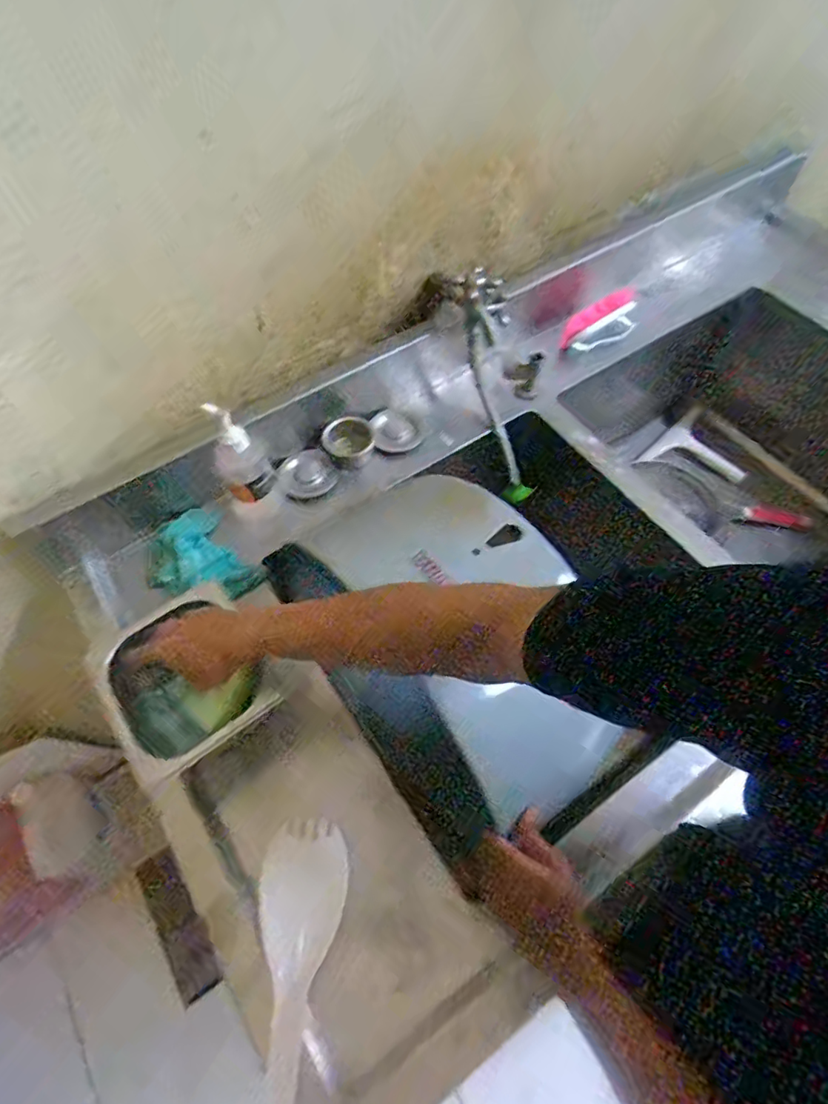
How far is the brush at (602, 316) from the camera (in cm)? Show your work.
Edge pixels: (559, 344), (636, 305)
Real size parallel to the image plane ≈ 14.6 cm
Size in the image = √((636 - 559)² + (344 - 305)²) = 86 px
Focal length ≈ 570 px
Distance = focal length × real size / size in the image = 570 × 14.6 / 86 = 96.8 cm
